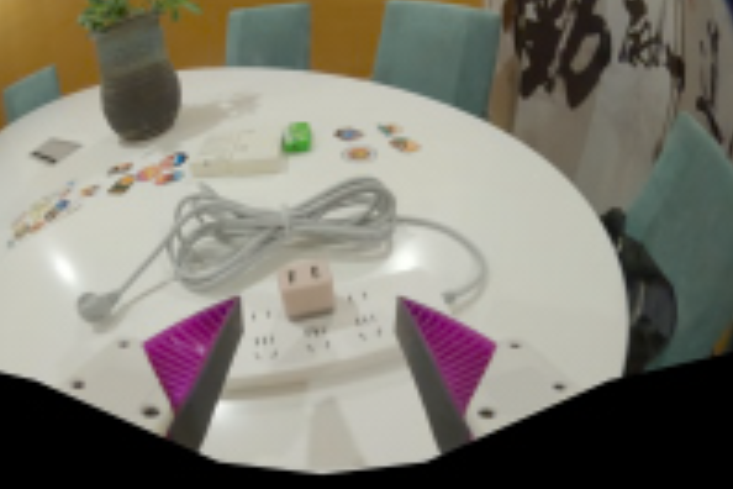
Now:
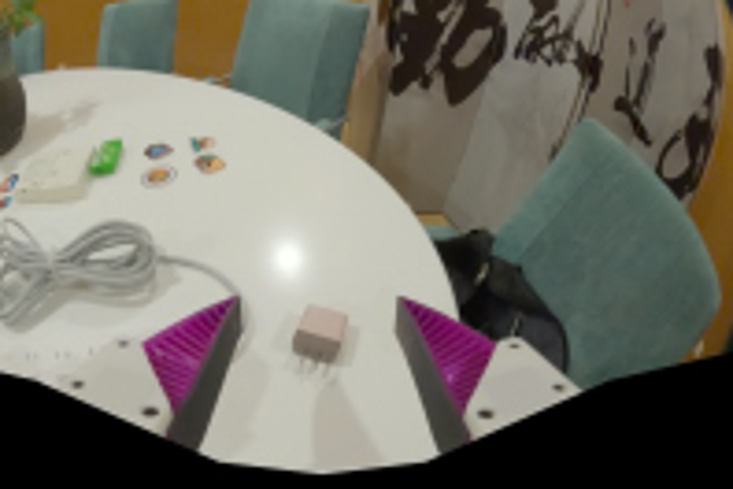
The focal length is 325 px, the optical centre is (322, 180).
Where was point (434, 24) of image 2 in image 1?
[553, 30]
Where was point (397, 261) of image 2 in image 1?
[576, 222]
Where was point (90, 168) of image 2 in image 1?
[284, 145]
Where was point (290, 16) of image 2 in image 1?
[428, 22]
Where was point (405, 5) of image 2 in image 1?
[528, 13]
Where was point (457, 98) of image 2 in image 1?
[575, 101]
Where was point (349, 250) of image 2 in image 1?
[542, 213]
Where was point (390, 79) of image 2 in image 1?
[520, 83]
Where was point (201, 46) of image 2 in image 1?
[320, 55]
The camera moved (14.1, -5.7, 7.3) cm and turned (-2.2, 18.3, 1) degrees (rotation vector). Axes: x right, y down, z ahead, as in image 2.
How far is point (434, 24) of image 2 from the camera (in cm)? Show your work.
In image 1: (553, 30)
Lens distortion: too large to triangulate
Depth by eye ≈ 99.0 cm
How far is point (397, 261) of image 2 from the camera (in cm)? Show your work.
In image 1: (576, 222)
Lens distortion: too large to triangulate
Depth by eye ≈ 37.2 cm
